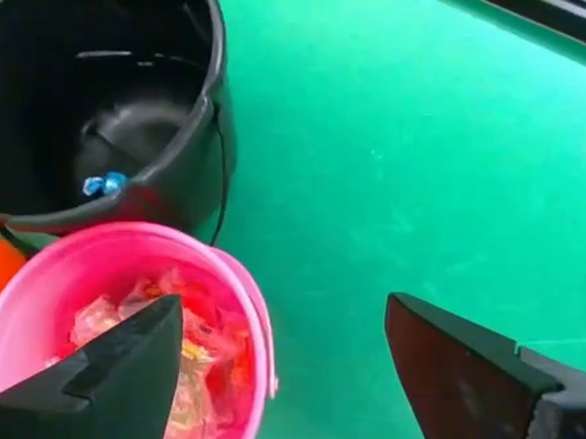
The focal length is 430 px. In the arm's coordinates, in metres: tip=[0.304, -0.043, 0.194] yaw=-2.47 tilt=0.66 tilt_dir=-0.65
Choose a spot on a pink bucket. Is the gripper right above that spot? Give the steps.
Pink bucket: at (92, 264)
Spot straight below the gripper: (320, 342)
Offset right in the image ≈ -0.120 m
Offset up in the image ≈ 0.038 m
Image right, in the arm's axes = (cos(yaw), sin(yaw)) = (cos(-2.47), sin(-2.47)) = (-0.783, -0.622)
Image up, in the arm's axes = (-sin(yaw), cos(yaw)) = (0.622, -0.783)
Move = offset right × image right + offset up × image up = -0.120 × (-0.783, -0.622) + 0.038 × (0.622, -0.783) = (0.118, 0.045) m
Target = tip + move = (0.304, -0.043) + (0.118, 0.045) = (0.422, 0.002) m
Distance to move = √(0.118² + 0.045²) = 0.126 m
Lined up (within 0.02 m)? 0.126 ≥ 0.02, so no
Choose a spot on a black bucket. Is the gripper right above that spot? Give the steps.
Black bucket: at (73, 91)
Spot straight below the gripper: (320, 342)
Offset right in the image ≈ -0.178 m
Offset up in the image ≈ 0.185 m
Image right, in the arm's axes = (cos(yaw), sin(yaw)) = (cos(-2.47), sin(-2.47)) = (-0.783, -0.622)
Image up, in the arm's axes = (-sin(yaw), cos(yaw)) = (0.622, -0.783)
Move = offset right × image right + offset up × image up = -0.178 × (-0.783, -0.622) + 0.185 × (0.622, -0.783) = (0.254, -0.034) m
Target = tip + move = (0.304, -0.043) + (0.254, -0.034) = (0.558, -0.077) m
Distance to move = √(0.254² + (-0.034)²) = 0.256 m
Lined up (within 0.02 m)? 0.256 ≥ 0.02, so no
